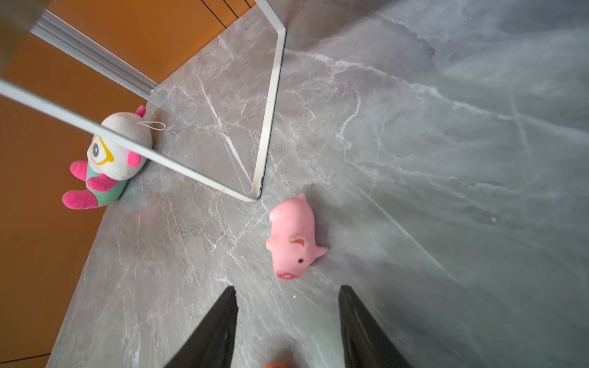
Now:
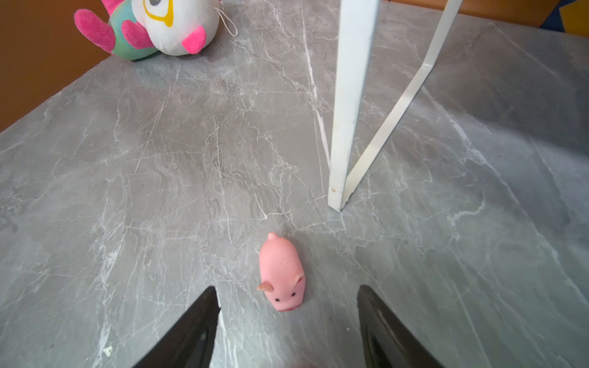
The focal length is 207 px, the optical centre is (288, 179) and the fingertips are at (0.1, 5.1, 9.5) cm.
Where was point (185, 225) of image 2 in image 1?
[170, 295]
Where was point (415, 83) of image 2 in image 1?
[278, 52]
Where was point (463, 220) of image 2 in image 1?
[348, 127]
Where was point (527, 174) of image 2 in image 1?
[384, 43]
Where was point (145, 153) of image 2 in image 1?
[137, 260]
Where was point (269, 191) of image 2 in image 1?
[212, 224]
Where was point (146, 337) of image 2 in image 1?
out of view
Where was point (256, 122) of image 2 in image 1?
[191, 178]
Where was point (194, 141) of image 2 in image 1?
[161, 225]
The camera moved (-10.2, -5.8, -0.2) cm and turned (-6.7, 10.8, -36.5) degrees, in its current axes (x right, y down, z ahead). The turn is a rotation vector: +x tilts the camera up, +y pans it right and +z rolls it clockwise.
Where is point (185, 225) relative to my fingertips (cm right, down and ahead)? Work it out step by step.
In image 1: (170, 295)
Lens distortion: small
Corrected for the turn = (170, 295) rotated by (6.7, -10.8, 36.5) degrees = (72, 168)
Parallax in x = 72 - 185 = -113 px
Pixels from centre = 72 - 288 = -216 px
Depth = (focal length × move right - pixels from centre × move ahead) / parallax = (207 × (-10.2) - (-216) × (-0.2)) / (-113) = (-2111.4 - 43.2) / (-113) = -2154.6 / (-113) = 19.1 cm
Right of the camera ≈ -9.6 cm
Down from the camera ≈ 3.9 cm
From the fingertips = (right, down, depth) - fingertips = (-9.6, 3.9, 19.1) - (0.1, 5.1, 9.5) = (-9.7, -1.2, 9.6) cm
Would the fingertips close on that exact spot? no
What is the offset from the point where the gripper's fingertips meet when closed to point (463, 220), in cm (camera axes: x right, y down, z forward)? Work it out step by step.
In image 1: (348, 127)
Lens distortion: small
Corrected for the turn = (348, 127) rotated by (6.7, -10.8, 36.5) degrees = (337, 139)
Parallax in x = 337 - 463 = -126 px
Pixels from centre = 337 - 288 = 49 px
Depth = (focal length × move right - pixels from centre × move ahead) / parallax = (207 × (-10.2) - 49 × (-0.2)) / (-126) = (-2111.4 - (-9.8)) / (-126) = -2101.6 / (-126) = 16.7 cm
Right of the camera ≈ 14.2 cm
Down from the camera ≈ 3.0 cm
From the fingertips = (right, down, depth) - fingertips = (14.2, 3.0, 16.7) - (0.1, 5.1, 9.5) = (14.1, -2.1, 7.2) cm
Would the fingertips close on that exact spot? no
